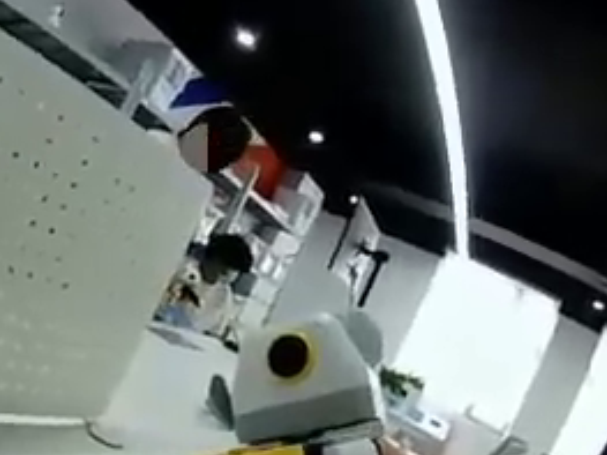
Of the surface at (70, 28) and the surface at (363, 239), which lies nearer to the camera?
the surface at (363, 239)
How far away does the surface at (527, 132) sit from the point where this was shot?
11.5 ft
what is distance of the surface at (70, 49) to the camera
7.4 ft
